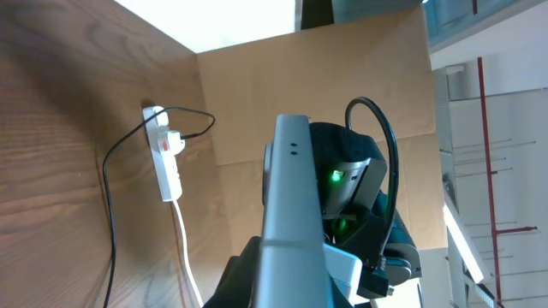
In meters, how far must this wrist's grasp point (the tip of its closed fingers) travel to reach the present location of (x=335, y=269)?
0.04

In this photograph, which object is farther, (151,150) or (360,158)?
(151,150)

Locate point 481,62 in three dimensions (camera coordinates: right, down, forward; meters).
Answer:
(2.080, -0.940, 2.792)

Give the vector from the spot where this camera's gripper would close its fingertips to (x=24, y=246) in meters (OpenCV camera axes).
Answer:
(-0.273, 0.067, 0.204)

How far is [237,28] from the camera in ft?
2.72

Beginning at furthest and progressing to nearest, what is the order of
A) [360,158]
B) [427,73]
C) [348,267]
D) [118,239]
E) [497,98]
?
[497,98] → [427,73] → [118,239] → [360,158] → [348,267]

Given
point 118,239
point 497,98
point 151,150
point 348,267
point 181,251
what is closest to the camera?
point 348,267

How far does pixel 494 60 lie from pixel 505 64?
0.360 feet

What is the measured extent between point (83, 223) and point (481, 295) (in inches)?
149.48

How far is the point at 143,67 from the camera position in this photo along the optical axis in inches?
24.21

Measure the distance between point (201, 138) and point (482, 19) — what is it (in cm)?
207.5

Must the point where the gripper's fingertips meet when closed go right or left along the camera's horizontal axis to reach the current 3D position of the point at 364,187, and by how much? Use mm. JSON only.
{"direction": "right", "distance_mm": 70}

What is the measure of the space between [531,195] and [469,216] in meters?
0.63

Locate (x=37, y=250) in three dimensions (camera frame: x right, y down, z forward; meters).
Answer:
(-0.272, 0.109, 0.313)

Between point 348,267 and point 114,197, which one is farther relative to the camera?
point 114,197

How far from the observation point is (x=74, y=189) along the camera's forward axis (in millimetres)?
376

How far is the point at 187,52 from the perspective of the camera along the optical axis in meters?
0.91

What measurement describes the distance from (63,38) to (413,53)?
92.1cm

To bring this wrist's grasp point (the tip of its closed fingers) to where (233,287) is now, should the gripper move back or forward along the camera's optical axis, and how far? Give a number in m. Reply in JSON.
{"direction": "back", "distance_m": 0.034}

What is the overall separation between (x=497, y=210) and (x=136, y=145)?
366.6cm

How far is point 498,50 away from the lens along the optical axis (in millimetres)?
2436

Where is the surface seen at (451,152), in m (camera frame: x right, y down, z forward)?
(1.903, -0.020, 3.004)

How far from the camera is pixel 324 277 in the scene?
0.209 feet

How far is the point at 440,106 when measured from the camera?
3.00 m

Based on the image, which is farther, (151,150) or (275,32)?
(275,32)

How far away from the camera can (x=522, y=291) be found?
3.04 meters

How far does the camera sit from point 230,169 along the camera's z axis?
1052 millimetres
